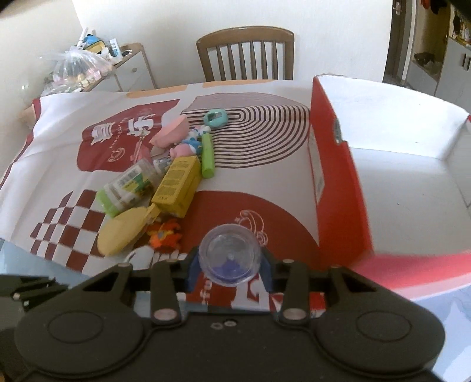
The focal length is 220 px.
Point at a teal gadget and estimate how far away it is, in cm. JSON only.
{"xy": [216, 117], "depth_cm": 32.9}
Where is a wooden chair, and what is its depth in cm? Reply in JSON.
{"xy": [246, 35], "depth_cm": 79.7}
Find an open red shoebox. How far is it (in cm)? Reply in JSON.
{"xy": [332, 182], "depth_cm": 17.0}
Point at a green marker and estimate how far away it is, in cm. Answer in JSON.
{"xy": [207, 159], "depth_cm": 27.3}
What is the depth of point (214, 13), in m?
0.735
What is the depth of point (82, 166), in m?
0.343
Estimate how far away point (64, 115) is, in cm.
52.4
